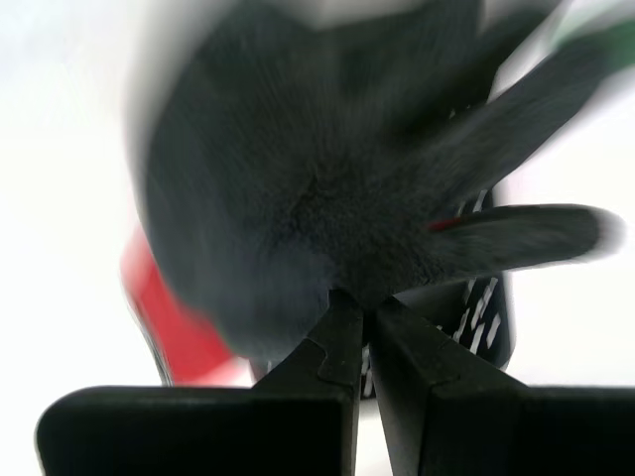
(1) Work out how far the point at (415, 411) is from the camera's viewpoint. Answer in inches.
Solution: 2.5 inches
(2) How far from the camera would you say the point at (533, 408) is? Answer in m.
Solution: 0.034 meters
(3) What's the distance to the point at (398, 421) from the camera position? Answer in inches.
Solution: 2.9 inches
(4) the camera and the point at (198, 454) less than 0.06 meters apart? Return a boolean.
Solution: true
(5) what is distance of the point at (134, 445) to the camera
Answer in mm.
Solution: 35 millimeters
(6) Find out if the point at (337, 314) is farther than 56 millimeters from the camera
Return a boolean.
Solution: true
